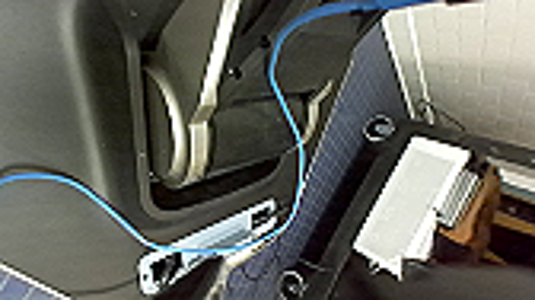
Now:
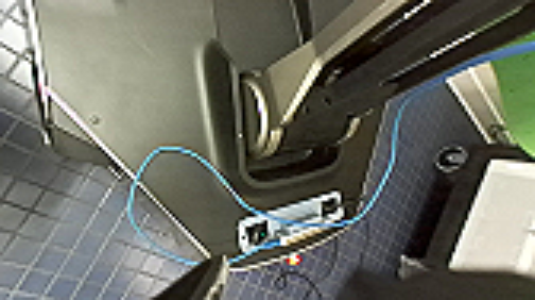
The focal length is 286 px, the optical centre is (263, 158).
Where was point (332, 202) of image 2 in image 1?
[264, 213]
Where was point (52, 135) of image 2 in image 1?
out of view
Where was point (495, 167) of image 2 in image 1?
[415, 144]
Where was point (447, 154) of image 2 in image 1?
[376, 124]
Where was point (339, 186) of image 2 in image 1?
[273, 193]
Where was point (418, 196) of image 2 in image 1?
[343, 163]
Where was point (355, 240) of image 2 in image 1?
hidden
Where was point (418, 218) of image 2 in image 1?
[340, 182]
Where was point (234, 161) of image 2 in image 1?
[132, 189]
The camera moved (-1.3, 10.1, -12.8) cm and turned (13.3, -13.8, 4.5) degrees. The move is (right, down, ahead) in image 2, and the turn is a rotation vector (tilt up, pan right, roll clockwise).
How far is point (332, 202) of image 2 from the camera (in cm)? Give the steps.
Match in image 1: (264, 213)
Lens distortion: small
Without the rotation = (264, 213) rotated by (-13.3, 13.8, -4.5) degrees = (345, 287)
Shift in y = 287 − 202 = 85 px
Pixels from centre = 287 − 158 = 129 px
Depth = (focal length × move down − pixels from centre × move ahead) / shift = (286 × 10.1 − 129 × (-12.8)) / 85 = (2888.6 − (-1651.2)) / 85 = 4539.8 / 85 = 53.4 cm
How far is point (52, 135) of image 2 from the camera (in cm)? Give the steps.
Match in image 1: out of view, so can't triangulate
Estimated depth ≈ 39.0 cm
